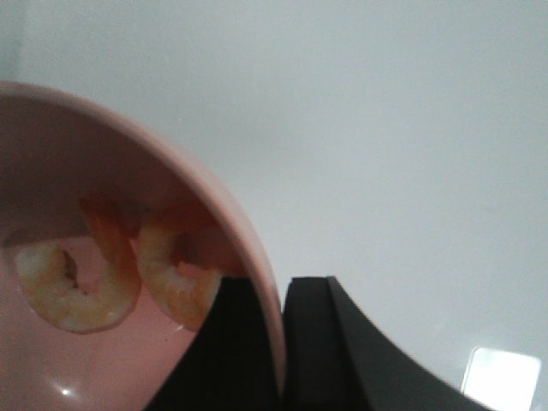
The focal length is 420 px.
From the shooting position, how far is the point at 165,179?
156 millimetres

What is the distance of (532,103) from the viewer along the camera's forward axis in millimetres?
276

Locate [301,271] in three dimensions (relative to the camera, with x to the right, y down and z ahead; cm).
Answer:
(1.8, 4.5, 25.1)

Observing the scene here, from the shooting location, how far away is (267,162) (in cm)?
24.3

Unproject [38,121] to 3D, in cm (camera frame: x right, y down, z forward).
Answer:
(-7.0, -2.3, 12.9)

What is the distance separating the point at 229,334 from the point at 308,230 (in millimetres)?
167

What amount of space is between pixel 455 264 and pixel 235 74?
0.593 ft

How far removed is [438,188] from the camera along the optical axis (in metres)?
0.27

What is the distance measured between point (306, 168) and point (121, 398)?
15.0 centimetres

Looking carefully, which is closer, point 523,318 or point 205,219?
point 205,219

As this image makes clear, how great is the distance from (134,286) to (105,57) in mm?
128

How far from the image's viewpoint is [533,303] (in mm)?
285

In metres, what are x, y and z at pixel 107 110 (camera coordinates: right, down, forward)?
(-0.085, -0.044, 0.221)

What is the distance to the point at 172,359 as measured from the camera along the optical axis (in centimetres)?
16.0

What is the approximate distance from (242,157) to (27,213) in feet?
0.38

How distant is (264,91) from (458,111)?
4.90 inches

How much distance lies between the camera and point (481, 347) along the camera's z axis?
279mm

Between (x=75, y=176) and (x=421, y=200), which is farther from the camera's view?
(x=421, y=200)

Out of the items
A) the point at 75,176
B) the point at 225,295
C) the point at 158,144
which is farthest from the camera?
the point at 158,144

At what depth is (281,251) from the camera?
0.810ft

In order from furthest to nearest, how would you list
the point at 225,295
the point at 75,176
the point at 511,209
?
the point at 511,209 > the point at 75,176 > the point at 225,295

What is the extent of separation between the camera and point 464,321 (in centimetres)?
27.6

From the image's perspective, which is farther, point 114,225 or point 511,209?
point 511,209
